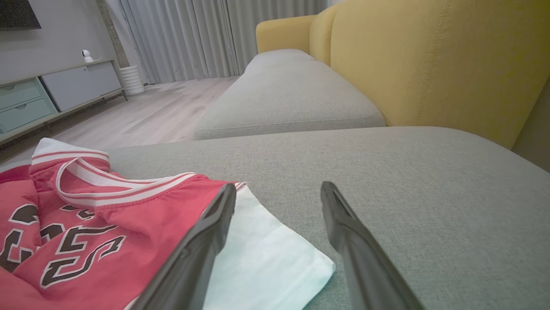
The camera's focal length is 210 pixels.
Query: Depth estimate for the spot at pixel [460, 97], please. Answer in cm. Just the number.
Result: 45
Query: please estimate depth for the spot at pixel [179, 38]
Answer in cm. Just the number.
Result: 320
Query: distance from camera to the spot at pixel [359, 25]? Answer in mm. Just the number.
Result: 813
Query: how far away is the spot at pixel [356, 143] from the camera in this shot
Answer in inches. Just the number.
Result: 13
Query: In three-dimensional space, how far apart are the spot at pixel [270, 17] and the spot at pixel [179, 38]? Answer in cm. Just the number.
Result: 143
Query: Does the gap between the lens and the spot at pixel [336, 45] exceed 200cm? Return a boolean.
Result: false
